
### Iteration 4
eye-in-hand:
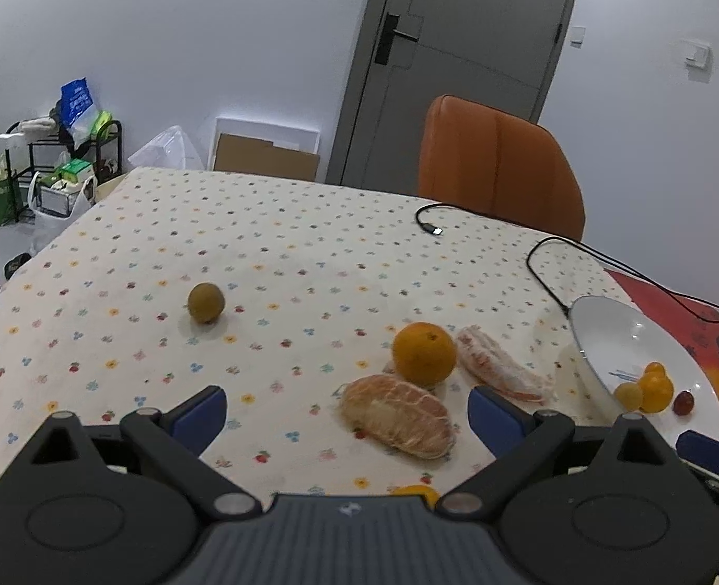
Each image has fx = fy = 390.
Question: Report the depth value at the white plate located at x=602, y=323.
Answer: Approximately 34.1 centimetres.

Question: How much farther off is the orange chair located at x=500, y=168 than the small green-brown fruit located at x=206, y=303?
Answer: Approximately 46.5 centimetres.

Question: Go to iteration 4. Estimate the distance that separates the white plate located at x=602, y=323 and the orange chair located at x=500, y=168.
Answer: Approximately 45.8 centimetres.


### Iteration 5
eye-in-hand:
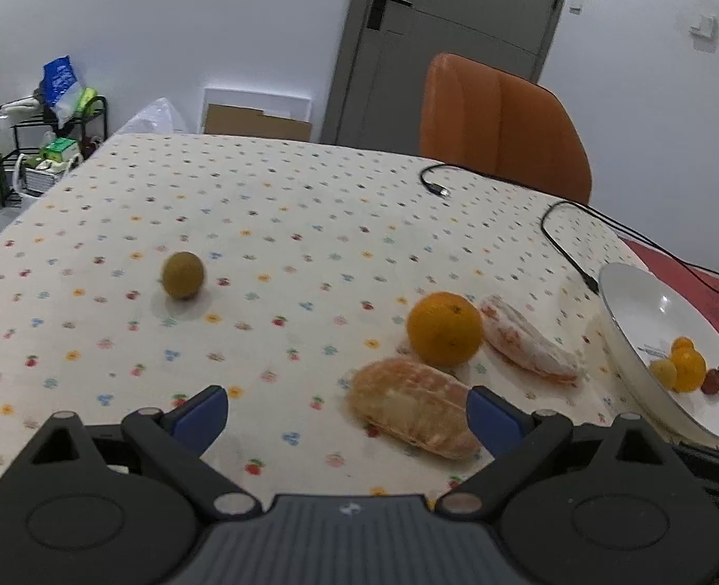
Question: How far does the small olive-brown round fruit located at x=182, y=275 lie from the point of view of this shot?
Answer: Approximately 19.7 centimetres.

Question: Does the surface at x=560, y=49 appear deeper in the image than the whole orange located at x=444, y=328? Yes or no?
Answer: Yes.

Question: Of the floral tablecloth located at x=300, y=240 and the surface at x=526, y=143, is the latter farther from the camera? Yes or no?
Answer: Yes.

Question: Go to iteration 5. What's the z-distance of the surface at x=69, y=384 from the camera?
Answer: Approximately 14.4 centimetres.

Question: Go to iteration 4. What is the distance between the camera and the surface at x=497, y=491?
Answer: Approximately 6.3 centimetres.

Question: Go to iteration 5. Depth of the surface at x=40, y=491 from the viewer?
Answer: Approximately 4.7 centimetres.

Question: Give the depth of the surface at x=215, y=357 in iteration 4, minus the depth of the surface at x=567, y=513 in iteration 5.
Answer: 17.7 centimetres.

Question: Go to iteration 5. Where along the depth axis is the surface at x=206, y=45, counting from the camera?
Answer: Approximately 124.9 centimetres.

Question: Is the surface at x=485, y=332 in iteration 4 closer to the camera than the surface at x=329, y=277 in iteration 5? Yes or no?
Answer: No.

